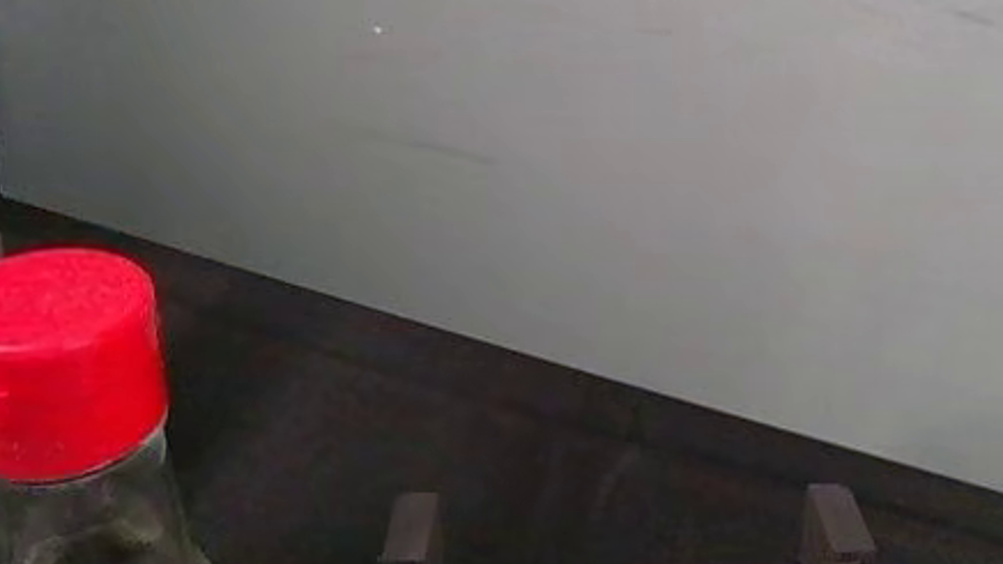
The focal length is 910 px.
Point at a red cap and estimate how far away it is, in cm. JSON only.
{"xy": [42, 351], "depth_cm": 12.0}
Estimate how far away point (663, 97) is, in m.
0.672
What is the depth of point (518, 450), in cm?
36.5
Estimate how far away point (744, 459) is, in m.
0.373
